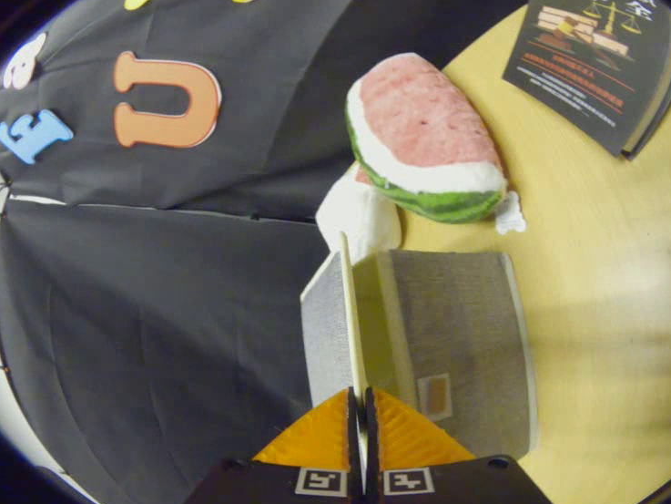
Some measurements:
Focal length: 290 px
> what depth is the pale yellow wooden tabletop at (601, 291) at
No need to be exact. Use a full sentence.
Relative to the camera, the pale yellow wooden tabletop at (601, 291) sits at a depth of 17 cm.
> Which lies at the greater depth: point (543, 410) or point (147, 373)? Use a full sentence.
When point (543, 410) and point (147, 373) are compared by camera distance, the farther is point (147, 373).
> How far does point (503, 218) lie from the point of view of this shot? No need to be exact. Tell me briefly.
The camera depth at point (503, 218) is 28 cm.
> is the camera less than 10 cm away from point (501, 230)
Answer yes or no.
no
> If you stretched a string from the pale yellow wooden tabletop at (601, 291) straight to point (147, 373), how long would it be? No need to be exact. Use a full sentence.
A straight line from the pale yellow wooden tabletop at (601, 291) to point (147, 373) would be 115 cm long.
